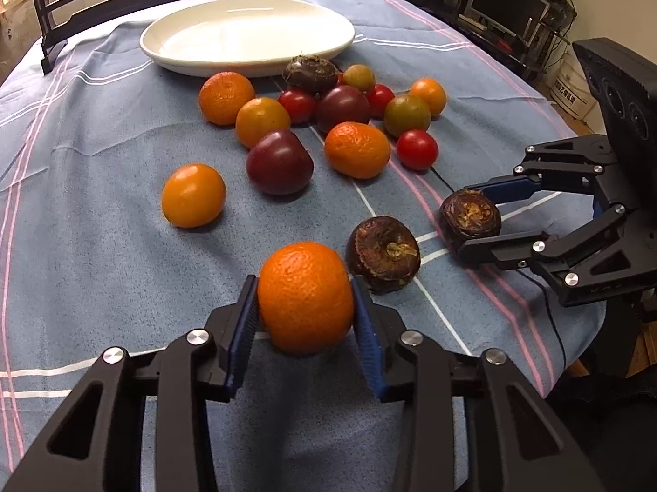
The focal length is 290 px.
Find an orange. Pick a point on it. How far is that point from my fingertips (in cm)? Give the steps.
Where the fingertips would meet: pixel (303, 287), depth ~ 13.1 cm
Orange: pixel (306, 306), depth ~ 9.5 cm
Forward = object depth - fingertip depth = 9.5 - 13.1 = -3.6 cm
Right of the fingertips ~ 0.1 cm
Down from the fingertips ~ -0.3 cm
Distance = sqrt(forward**2 + right**2 + down**2) = sqrt((-3.6)**2 + 0.1**2 + (-0.3)**2) = 3.6 cm
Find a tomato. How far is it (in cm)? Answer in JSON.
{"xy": [418, 149], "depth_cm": 18.8}
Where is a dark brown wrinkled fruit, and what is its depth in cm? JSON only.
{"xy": [381, 248], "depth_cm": 14.1}
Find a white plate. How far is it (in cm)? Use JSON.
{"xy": [247, 36], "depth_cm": 30.9}
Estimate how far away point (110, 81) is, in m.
0.244
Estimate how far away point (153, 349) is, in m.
0.113
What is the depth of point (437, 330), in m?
0.129
